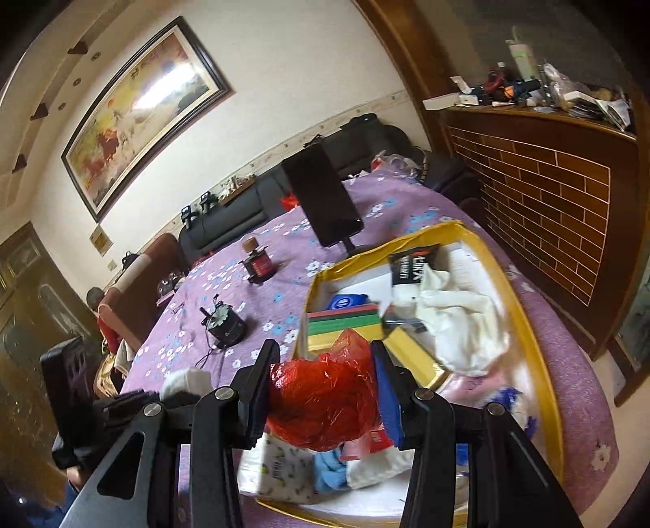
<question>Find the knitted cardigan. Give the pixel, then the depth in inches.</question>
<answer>I'd need a view that shows the knitted cardigan, and this one doesn't.</answer>
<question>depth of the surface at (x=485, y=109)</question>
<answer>about 24.0 inches</answer>
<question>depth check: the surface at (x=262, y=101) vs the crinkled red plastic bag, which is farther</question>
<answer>the surface at (x=262, y=101)</answer>
